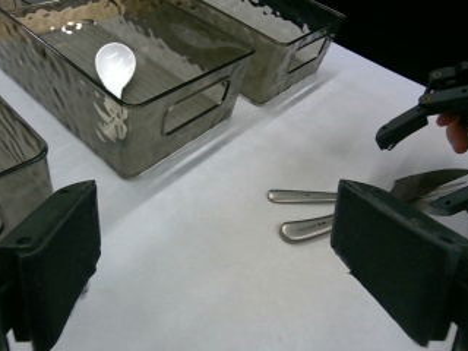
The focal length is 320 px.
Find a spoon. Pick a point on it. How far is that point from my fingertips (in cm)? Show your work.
Where the fingertips would meet: at (218, 196), depth ≈ 11.4 cm
Spoon: at (114, 57), depth ≈ 34.4 cm
Forward = object depth - fingertip depth = 34.4 - 11.4 = 23.0 cm
Right of the fingertips ≈ -9.3 cm
Down from the fingertips ≈ -13.6 cm
Total distance = √(forward² + right² + down²) = √(23.0² + (-9.3)² + (-13.6)²) = 28.3 cm
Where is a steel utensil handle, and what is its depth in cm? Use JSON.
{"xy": [281, 196], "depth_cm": 27.7}
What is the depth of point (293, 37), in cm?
44.8
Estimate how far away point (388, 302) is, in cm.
7.7
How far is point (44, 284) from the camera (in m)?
0.066
